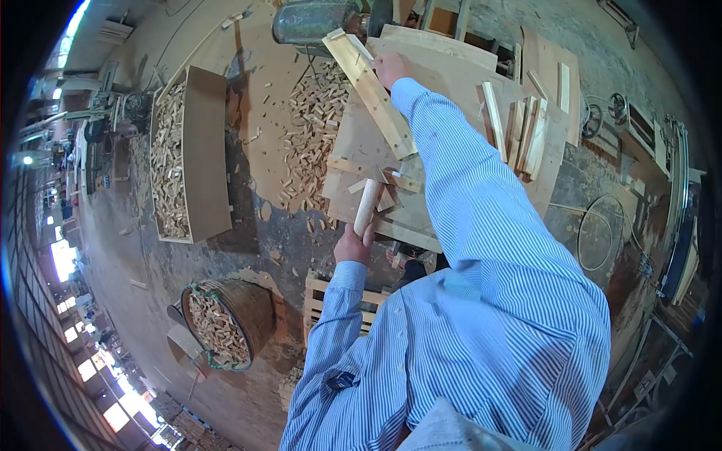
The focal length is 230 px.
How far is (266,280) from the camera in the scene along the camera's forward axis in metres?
1.793

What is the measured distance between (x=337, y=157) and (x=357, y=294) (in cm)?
34.6

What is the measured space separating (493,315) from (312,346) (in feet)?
1.170

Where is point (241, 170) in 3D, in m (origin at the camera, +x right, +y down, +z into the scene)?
(-0.961, -0.449, 1.628)

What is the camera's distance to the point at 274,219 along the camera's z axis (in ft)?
5.399

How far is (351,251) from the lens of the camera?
56.7cm

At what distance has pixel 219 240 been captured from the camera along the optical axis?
1854mm

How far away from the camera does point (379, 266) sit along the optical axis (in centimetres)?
156.2

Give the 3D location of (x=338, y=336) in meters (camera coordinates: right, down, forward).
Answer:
(-0.049, 0.224, 0.435)

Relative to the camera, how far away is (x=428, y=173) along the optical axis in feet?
1.152

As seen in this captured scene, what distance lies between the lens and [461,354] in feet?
0.641

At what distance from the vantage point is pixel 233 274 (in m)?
1.844

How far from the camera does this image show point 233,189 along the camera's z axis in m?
1.677

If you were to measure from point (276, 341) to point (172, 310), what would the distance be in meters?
1.293

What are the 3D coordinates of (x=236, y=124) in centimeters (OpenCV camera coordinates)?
(-101.3, -82.6, 153.5)

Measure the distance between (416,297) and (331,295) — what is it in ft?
0.676

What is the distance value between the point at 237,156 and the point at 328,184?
1413 mm
